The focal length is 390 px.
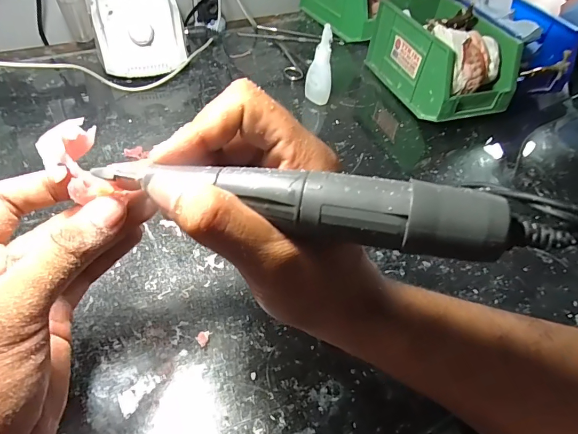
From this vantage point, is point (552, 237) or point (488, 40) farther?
point (488, 40)

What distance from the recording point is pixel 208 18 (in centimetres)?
56.5

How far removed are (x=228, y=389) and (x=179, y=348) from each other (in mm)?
42

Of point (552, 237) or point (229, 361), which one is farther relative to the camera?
point (229, 361)

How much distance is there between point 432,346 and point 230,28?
0.572 meters

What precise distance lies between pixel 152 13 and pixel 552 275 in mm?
487

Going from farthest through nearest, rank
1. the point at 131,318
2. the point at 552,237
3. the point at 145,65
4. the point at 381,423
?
the point at 145,65 → the point at 131,318 → the point at 381,423 → the point at 552,237

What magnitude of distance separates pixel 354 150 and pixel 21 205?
0.312 m

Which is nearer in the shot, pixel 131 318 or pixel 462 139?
pixel 131 318

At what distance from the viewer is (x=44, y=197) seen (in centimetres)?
19.4

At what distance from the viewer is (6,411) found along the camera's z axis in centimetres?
14.1

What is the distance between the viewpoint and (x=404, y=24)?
0.468 meters

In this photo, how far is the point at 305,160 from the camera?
16.9cm

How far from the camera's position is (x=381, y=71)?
52.9 cm

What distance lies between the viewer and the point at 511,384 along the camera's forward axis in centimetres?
19.2

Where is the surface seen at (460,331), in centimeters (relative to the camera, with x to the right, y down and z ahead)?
(8.5, 5.7, 19.7)

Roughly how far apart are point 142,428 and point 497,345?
19.9 cm

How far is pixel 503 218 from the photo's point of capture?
0.136 meters

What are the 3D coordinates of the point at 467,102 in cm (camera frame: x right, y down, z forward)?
(19.8, -12.7, 44.1)

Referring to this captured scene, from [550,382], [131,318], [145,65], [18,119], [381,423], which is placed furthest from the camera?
[145,65]

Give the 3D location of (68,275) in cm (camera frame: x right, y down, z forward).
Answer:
(-9.3, 2.5, 16.4)

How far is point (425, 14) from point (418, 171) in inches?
10.65

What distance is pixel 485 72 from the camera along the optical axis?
0.437 meters
